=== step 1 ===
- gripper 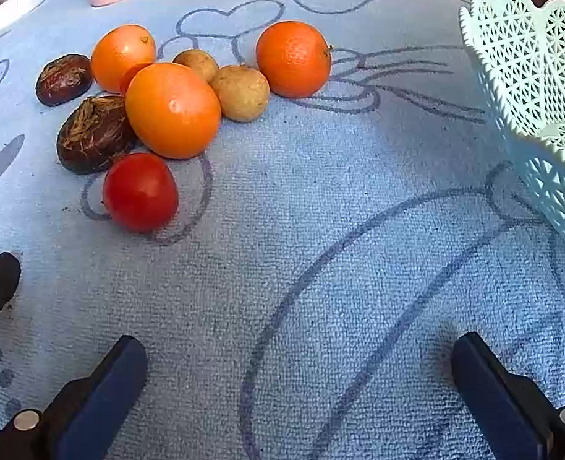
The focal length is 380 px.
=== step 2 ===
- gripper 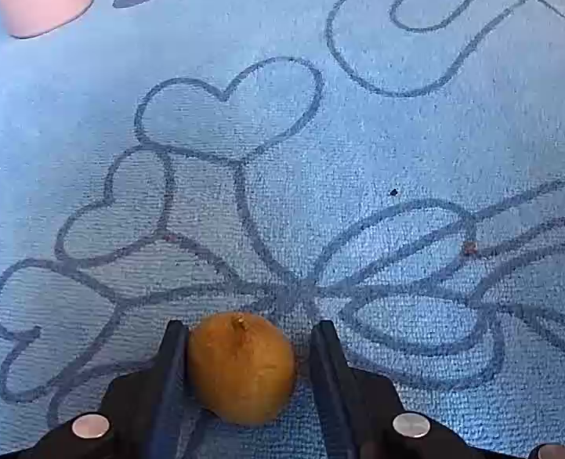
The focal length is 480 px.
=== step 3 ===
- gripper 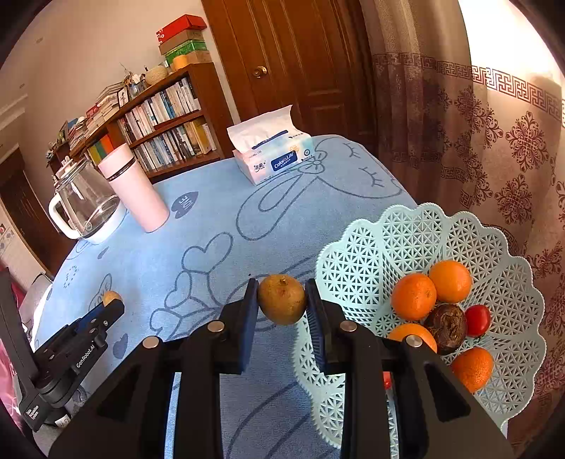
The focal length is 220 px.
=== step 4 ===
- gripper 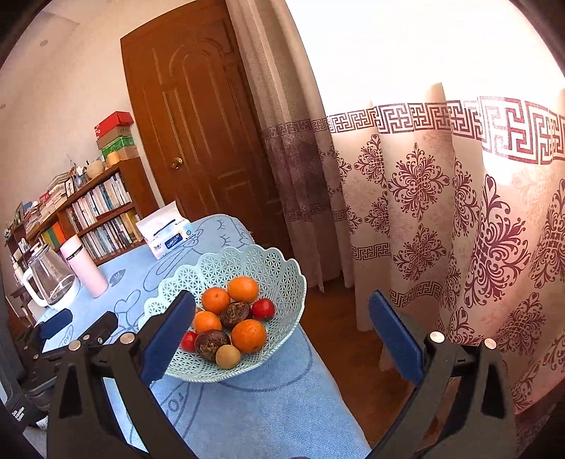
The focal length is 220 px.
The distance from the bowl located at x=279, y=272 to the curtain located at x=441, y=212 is 13.4 in.
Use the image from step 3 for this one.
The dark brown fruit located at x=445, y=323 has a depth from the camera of 4.6 in.
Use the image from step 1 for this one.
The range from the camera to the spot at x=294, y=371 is 4.2 in.
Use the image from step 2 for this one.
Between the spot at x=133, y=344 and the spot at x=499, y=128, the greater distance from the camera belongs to the spot at x=499, y=128.
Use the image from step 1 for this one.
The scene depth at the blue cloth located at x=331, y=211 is 5.4 in.
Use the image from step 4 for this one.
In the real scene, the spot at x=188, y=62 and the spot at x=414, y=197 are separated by 56.2 in, point to point.
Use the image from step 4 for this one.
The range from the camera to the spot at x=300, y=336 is 9.1 in.
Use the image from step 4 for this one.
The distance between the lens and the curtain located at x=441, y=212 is 13.5 in.
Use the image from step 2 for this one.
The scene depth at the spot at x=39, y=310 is 5.5 in.
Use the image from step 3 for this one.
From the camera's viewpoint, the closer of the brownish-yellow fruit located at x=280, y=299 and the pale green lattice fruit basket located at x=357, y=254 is the brownish-yellow fruit.
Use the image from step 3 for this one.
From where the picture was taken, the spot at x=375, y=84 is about 28.6 in away.
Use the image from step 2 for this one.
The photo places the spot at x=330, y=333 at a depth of 4.5 in.
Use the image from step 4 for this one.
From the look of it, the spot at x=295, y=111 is 31.1 in from the camera.
